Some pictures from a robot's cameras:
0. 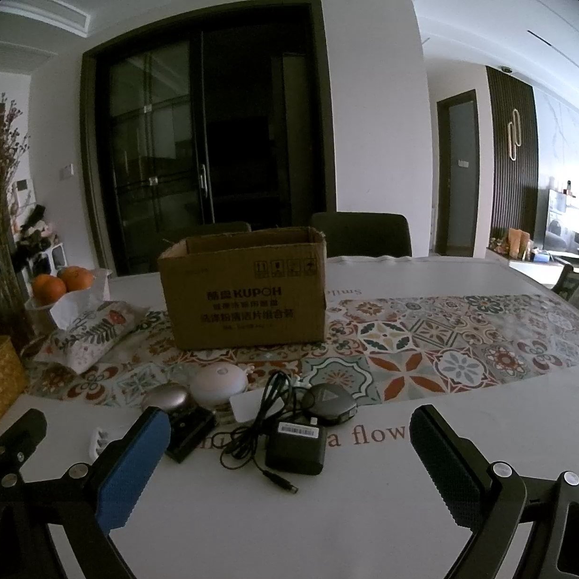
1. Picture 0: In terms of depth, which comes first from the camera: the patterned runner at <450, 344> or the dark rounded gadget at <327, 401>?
the dark rounded gadget
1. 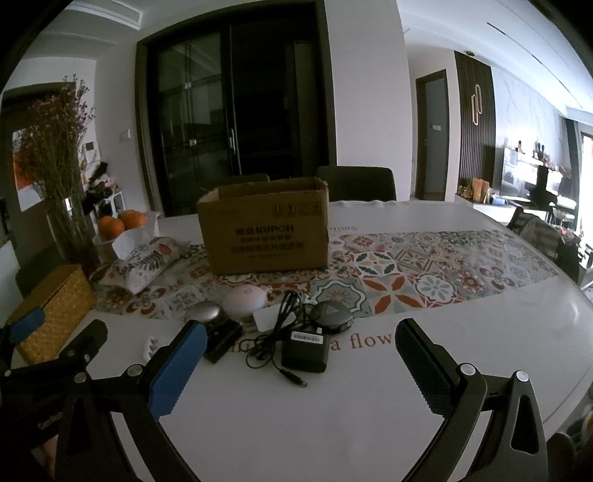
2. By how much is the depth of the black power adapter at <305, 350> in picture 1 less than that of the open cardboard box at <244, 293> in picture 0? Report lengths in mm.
143 mm
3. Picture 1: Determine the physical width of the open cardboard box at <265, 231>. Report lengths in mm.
225 mm
